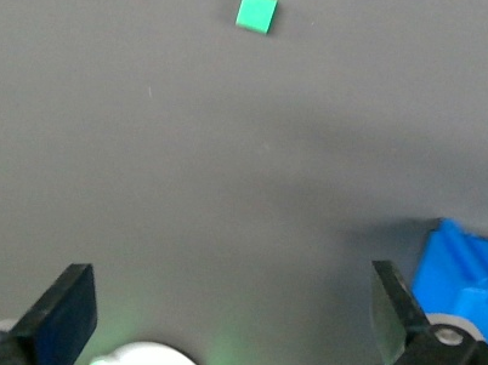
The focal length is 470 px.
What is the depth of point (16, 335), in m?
0.113
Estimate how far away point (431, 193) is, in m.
0.599
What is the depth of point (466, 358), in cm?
9.8
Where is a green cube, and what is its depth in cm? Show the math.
Position in the image: (257, 7)
Endpoints: (240, 7), (272, 16)
Span in the image = sqrt((272 - 240)**2 + (16 - 7)**2) = 33 px
Real span ~ 3.7 cm
Depth = focal length * real span / span in the image = 470 * 3.7 / 33 = 52.7 cm
